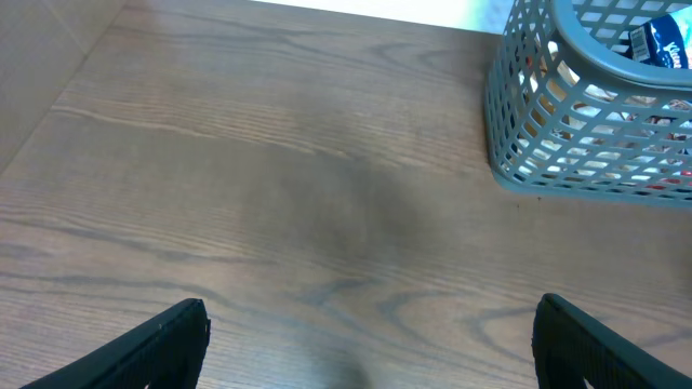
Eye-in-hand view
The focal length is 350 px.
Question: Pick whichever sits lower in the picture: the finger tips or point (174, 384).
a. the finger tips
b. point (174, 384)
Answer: b

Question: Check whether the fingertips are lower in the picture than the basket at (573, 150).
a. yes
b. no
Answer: a

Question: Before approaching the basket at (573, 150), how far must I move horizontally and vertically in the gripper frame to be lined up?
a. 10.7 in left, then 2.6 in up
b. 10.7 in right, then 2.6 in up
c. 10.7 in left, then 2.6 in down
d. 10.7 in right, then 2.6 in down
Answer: d

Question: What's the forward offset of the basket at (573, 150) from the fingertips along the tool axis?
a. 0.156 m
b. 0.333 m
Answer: b

